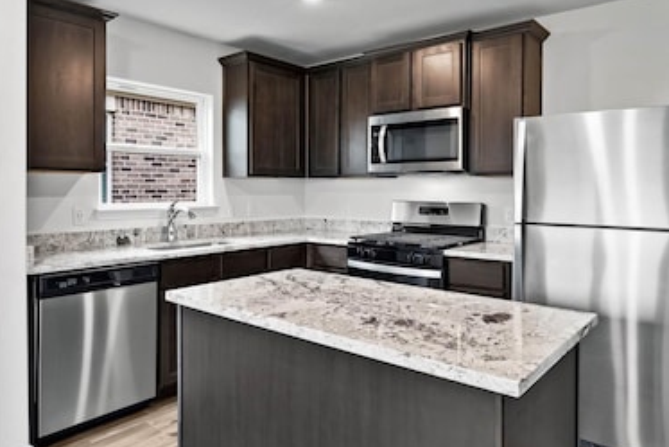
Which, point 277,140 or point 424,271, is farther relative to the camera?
point 277,140

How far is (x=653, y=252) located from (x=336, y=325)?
1.79 m

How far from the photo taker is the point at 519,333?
4.52 ft

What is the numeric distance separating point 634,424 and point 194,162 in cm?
335

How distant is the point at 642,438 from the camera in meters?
2.53

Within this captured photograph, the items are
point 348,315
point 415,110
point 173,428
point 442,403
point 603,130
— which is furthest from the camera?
point 415,110

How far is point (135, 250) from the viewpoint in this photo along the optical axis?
3.37 m

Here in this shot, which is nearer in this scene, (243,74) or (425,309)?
(425,309)

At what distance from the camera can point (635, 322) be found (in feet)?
8.21

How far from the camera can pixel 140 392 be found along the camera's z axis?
310 cm

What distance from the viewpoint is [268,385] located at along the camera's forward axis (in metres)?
1.64

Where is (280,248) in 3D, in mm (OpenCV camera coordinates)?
(-411, 184, 3990)

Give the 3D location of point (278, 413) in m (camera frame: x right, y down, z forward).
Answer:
(-0.17, 0.57, 1.62)

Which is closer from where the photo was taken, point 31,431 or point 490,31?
point 31,431

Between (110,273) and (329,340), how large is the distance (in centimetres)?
198

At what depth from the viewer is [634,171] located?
2.45 m

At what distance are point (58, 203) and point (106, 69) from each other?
910mm

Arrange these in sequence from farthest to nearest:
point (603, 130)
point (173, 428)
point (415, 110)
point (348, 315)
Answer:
point (415, 110)
point (173, 428)
point (603, 130)
point (348, 315)

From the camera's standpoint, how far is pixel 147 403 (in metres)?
3.26

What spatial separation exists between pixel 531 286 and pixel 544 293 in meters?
0.07

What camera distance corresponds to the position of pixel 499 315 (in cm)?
157

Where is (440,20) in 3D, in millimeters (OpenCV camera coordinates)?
(760, -1458, 3631)

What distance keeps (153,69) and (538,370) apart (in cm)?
346
